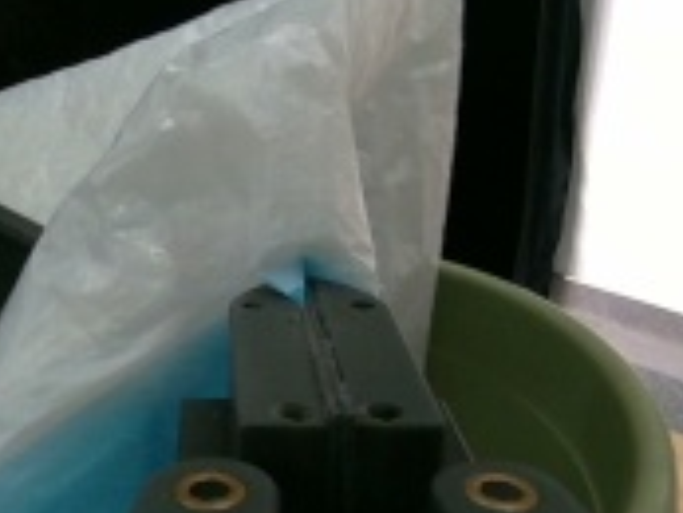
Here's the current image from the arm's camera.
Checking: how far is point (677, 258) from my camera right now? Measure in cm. 188.3 centimetres
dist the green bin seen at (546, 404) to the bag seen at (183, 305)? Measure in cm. 17.1 centimetres
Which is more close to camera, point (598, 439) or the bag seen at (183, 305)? The bag seen at (183, 305)
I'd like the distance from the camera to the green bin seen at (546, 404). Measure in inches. 10.2 inches
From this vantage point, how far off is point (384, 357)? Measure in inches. 3.6 inches
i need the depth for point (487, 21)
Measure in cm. 151.0 centimetres
